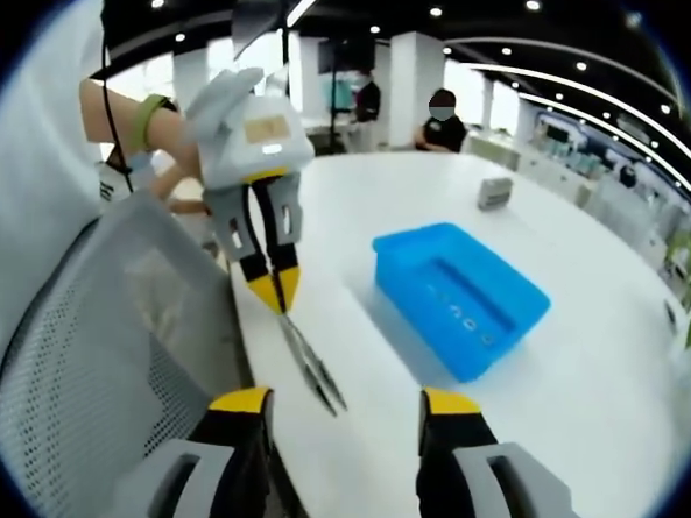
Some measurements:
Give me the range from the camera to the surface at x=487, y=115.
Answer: 4.075m
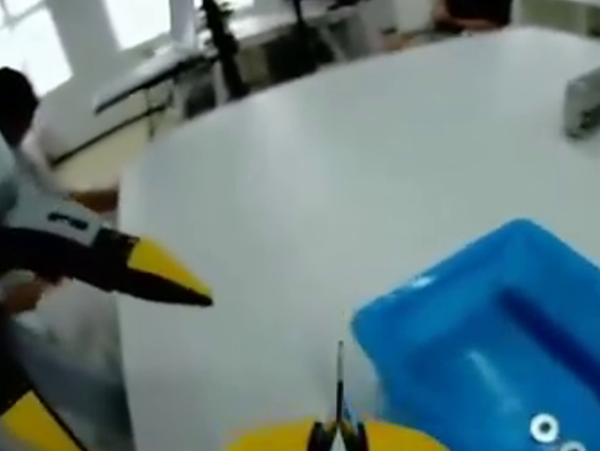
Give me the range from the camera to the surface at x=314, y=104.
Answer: 0.580m
